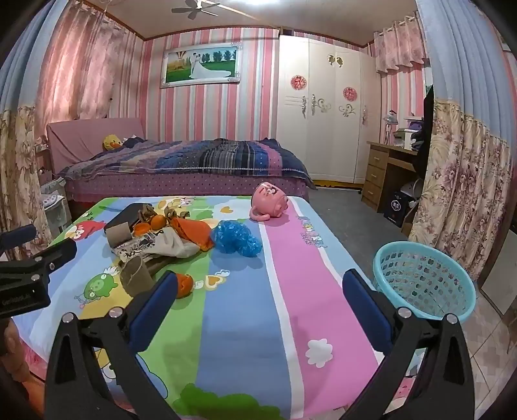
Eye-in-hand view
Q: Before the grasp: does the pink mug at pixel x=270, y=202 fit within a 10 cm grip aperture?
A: Yep
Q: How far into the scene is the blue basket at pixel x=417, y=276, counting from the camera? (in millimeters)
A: I'd say 352 mm.
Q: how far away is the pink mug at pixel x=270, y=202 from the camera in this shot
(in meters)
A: 0.469 m from the camera.
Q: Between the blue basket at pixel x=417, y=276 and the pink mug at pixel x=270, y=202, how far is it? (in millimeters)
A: About 418 mm apart.
